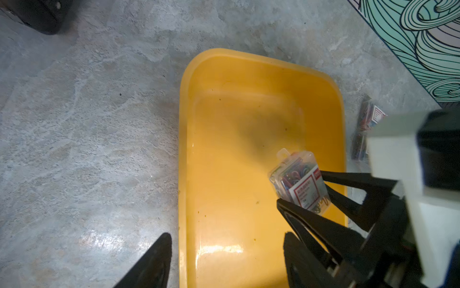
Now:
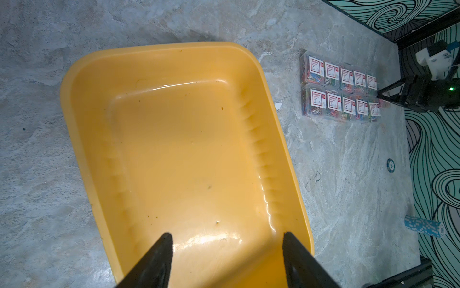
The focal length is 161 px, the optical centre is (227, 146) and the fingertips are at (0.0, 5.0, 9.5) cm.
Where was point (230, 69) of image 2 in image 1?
[309, 97]
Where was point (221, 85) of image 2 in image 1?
[292, 108]
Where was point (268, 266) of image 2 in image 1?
out of view
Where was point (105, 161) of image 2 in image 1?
[185, 148]
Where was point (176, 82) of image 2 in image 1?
[255, 92]
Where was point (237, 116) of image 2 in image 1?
[299, 141]
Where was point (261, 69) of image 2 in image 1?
[342, 107]
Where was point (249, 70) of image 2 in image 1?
[327, 104]
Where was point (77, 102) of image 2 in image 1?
[187, 89]
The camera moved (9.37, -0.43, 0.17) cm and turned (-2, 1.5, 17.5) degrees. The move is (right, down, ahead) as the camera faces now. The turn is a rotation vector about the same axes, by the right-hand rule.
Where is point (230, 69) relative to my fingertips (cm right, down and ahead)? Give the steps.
Same point in image 1: (309, 97)
Lens distortion: small
Corrected for the turn = (309, 97) rotated by (2, -1.5, -17.5) degrees = (286, 70)
Disparity in x = 286 - 230 = 56 px
Pixels from centre = 286 - 227 = 59 px
Depth = (focal length * move right - pixels from centre * move ahead) / disparity = (161 * 9.37 - 59 * 0.17) / 56 = (1508.57 - 10.03) / 56 = 1498.54 / 56 = 26.8 cm
Right of the camera ~ 0.5 cm
Down from the camera ~ -12.0 cm
Offset = (right, down, depth) - fingertips = (0.5, -12.0, 26.8) - (0.0, 5.0, 9.5) = (0.5, -17.0, 17.3) cm
If I closed now, would that point be between the fingertips? no
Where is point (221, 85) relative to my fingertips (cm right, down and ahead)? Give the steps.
Same point in image 1: (292, 108)
Lens distortion: small
Corrected for the turn = (292, 108) rotated by (2, -1.5, -17.5) degrees = (273, 85)
Disparity in x = 273 - 221 = 52 px
Pixels from centre = 273 - 227 = 46 px
Depth = (focal length * move right - pixels from centre * move ahead) / disparity = (161 * 9.37 - 46 * 0.17) / 52 = (1508.57 - 7.82) / 52 = 1500.75 / 52 = 28.9 cm
Right of the camera ~ -1.1 cm
Down from the camera ~ -10.2 cm
Offset = (right, down, depth) - fingertips = (-1.1, -10.2, 28.9) - (0.0, 5.0, 9.5) = (-1.1, -15.2, 19.4) cm
If I closed now, would that point be between the fingertips? no
